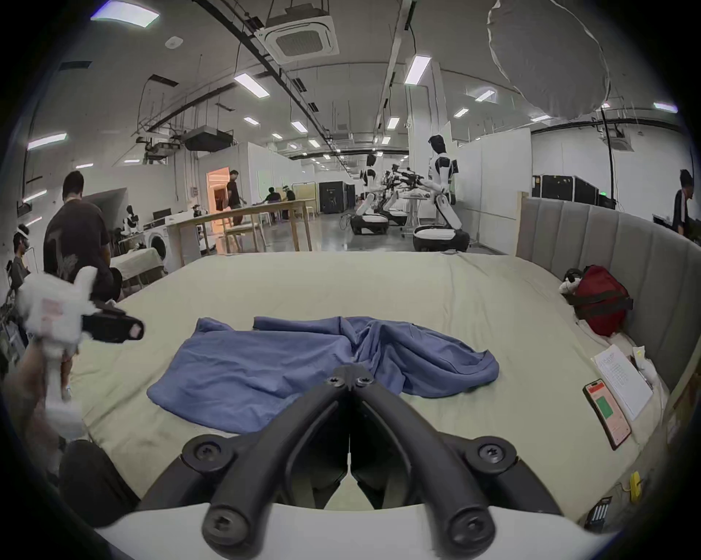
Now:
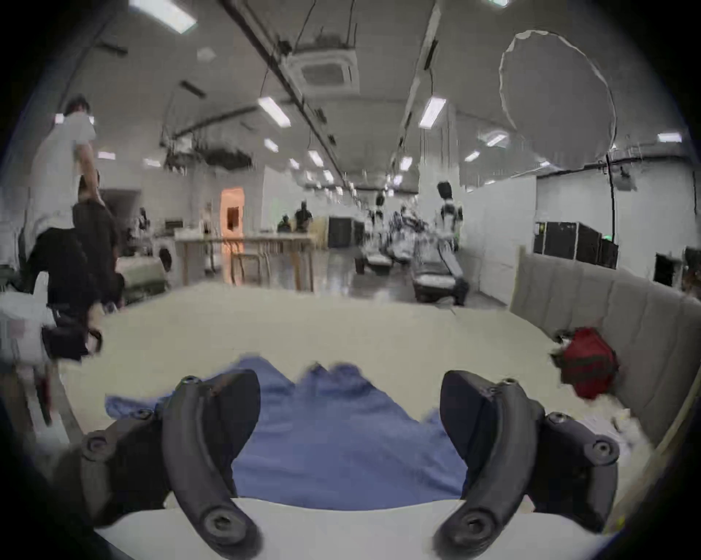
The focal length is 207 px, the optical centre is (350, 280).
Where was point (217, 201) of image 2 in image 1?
[203, 184]
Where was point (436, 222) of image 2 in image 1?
[431, 176]
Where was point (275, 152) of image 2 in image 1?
[257, 127]
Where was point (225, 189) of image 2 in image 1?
[209, 171]
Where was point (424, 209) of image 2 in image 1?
[416, 166]
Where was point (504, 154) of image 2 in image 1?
[494, 110]
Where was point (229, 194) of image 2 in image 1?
[214, 176]
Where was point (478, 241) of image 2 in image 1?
[474, 194]
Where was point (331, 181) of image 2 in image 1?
[317, 148]
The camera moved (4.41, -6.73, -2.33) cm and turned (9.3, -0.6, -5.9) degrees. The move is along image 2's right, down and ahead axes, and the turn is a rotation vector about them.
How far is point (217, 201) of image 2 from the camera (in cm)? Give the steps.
Match in image 1: (203, 184)
Lens distortion: too large to triangulate
Depth by eye ≈ 660.5 cm
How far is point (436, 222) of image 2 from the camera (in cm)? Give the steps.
Match in image 1: (431, 176)
Lens distortion: too large to triangulate
Depth by eye ≈ 242.1 cm
